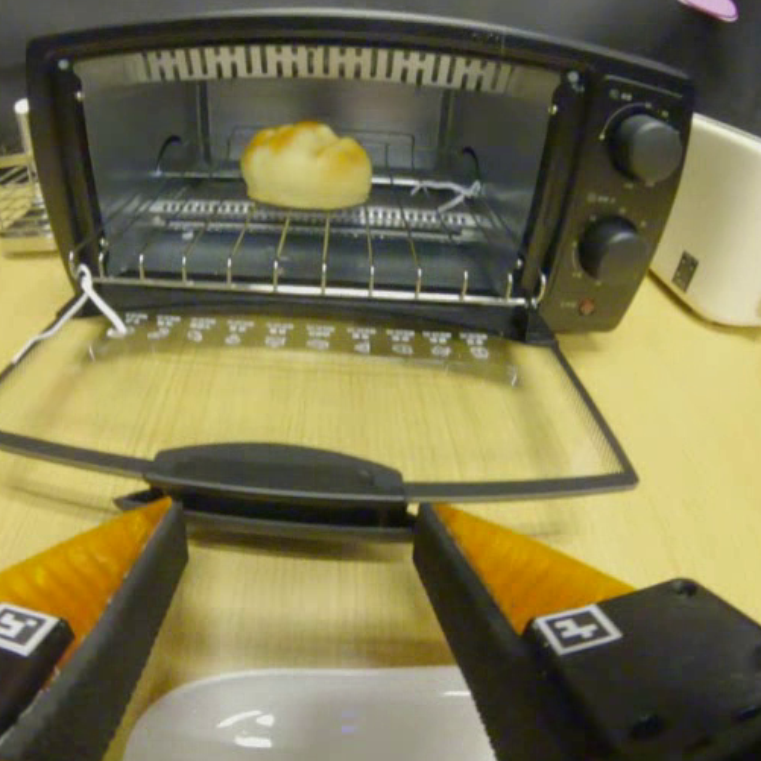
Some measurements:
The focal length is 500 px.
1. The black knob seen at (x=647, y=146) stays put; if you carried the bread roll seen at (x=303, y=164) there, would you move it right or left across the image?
Right
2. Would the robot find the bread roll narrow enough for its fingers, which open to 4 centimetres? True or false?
False
